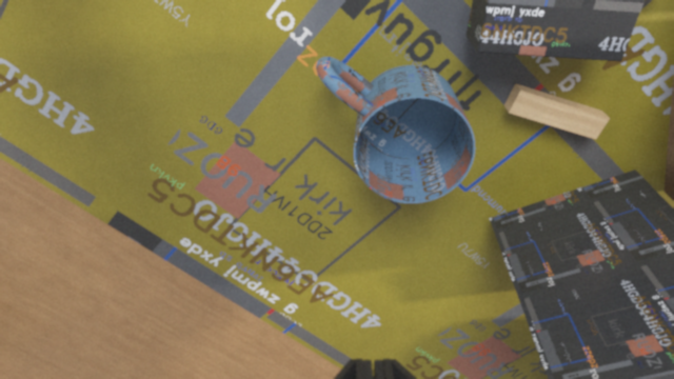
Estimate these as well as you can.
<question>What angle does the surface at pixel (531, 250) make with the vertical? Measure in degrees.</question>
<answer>0 deg</answer>
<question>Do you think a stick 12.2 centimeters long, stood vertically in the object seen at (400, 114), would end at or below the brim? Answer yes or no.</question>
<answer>No</answer>
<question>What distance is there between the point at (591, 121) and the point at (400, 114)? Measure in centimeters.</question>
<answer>13.1 centimeters</answer>
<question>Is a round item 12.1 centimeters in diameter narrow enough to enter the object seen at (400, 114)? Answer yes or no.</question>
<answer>No</answer>
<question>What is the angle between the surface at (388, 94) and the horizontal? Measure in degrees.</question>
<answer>89 deg</answer>
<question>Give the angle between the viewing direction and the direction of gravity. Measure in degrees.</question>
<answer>32 deg</answer>
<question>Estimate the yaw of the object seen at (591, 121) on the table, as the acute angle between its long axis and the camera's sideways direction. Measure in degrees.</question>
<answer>16 deg</answer>
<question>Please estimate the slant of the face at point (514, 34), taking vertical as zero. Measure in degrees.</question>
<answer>90 deg</answer>
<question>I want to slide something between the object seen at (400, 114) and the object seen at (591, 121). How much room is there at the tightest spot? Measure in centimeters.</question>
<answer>3.2 centimeters</answer>
